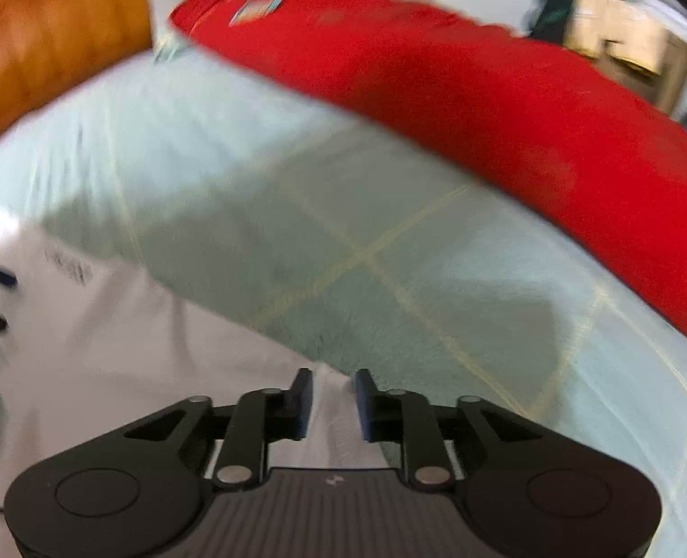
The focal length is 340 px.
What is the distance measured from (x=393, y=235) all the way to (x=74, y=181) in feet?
1.39

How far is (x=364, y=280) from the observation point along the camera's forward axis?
0.23 metres

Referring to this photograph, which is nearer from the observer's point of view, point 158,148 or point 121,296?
point 121,296

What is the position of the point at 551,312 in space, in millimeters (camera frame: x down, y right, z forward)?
(21, 149, 208)

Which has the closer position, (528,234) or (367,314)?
(367,314)

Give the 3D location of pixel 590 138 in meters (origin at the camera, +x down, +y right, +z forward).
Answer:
(-0.120, 0.202, 0.204)

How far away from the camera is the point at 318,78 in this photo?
0.35 m

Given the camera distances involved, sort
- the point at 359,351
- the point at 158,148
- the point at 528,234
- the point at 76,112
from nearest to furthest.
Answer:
the point at 359,351 → the point at 528,234 → the point at 158,148 → the point at 76,112

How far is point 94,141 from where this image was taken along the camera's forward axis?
0.40 metres

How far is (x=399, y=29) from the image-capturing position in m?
0.32

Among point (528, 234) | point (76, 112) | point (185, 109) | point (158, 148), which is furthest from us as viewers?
point (76, 112)

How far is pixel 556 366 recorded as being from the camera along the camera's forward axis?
18.4 centimetres

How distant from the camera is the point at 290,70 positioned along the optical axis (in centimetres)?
37.2

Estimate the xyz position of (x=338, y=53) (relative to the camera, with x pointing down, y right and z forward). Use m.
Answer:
(-0.258, -0.004, 0.322)

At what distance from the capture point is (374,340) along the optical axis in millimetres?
200

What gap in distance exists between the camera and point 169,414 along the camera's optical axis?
77 mm

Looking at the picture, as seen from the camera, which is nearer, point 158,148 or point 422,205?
point 422,205

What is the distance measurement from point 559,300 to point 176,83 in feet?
2.23

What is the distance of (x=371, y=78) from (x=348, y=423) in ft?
1.06

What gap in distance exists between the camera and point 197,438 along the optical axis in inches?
2.82

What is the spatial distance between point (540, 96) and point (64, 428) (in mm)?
455

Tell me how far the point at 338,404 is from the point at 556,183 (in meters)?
0.24

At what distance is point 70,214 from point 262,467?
399 mm
